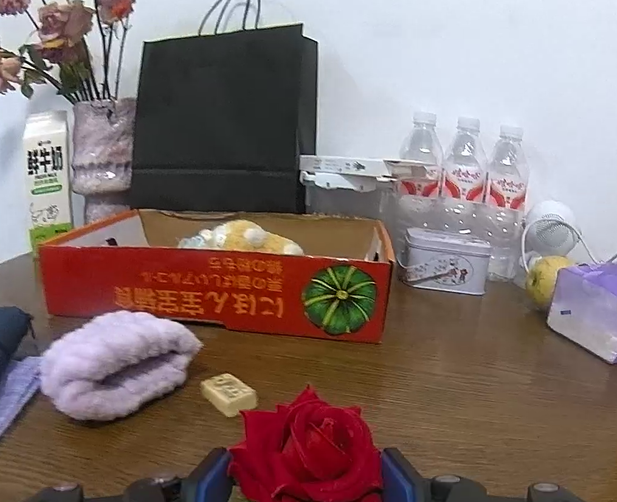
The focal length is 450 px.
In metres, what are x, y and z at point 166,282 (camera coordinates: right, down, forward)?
(-0.119, 0.023, 0.369)

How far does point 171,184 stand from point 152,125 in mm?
95

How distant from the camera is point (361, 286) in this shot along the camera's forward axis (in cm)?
35.2

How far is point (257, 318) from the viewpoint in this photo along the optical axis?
369 millimetres

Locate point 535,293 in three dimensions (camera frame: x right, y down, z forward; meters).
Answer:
(0.262, 0.039, 0.477)

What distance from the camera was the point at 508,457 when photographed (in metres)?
0.220

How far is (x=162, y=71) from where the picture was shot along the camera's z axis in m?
0.592

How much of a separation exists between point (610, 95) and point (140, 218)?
712mm

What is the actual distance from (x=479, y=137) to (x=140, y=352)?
554mm

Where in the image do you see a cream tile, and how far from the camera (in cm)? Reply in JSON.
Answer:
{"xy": [228, 392], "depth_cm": 25.5}

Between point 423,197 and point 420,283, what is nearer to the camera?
point 420,283

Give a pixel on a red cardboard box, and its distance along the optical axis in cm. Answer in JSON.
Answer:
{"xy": [219, 292], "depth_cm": 36.6}

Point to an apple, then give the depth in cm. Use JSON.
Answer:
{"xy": [548, 274], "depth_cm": 46.3}

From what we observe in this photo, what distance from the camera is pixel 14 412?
0.224m

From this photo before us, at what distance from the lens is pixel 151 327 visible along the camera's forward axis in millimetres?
257

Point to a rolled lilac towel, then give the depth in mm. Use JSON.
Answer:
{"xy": [117, 366], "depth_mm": 231}

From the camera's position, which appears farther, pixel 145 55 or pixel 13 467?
pixel 145 55

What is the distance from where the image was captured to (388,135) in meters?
0.649

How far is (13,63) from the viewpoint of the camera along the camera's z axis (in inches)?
20.93

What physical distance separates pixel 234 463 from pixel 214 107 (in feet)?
1.783

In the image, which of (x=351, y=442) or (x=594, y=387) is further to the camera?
(x=594, y=387)

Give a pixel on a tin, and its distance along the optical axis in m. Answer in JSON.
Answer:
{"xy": [444, 269], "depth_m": 0.527}

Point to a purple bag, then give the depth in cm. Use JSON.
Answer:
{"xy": [608, 311], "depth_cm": 36.2}
